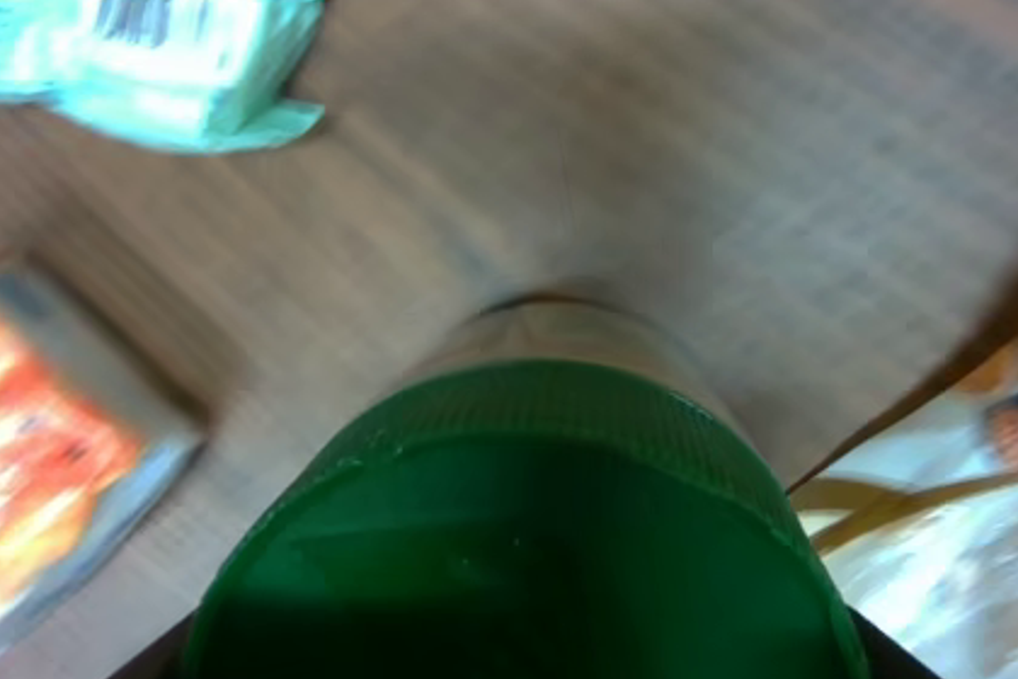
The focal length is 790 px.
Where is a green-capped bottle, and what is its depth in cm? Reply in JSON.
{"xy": [510, 580], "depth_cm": 6.5}
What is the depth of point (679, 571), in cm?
6.5
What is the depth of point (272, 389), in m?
0.157
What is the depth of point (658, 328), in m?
0.147
